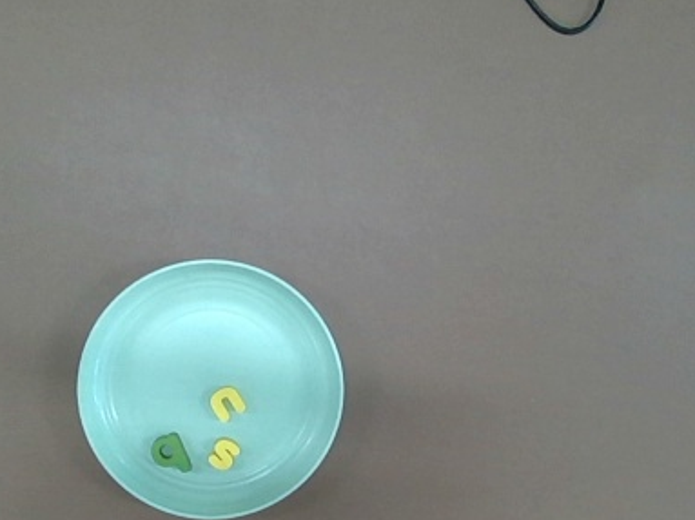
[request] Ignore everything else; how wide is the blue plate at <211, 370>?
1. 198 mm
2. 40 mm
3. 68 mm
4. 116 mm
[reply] 1
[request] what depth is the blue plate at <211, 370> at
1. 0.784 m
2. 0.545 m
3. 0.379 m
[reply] 2
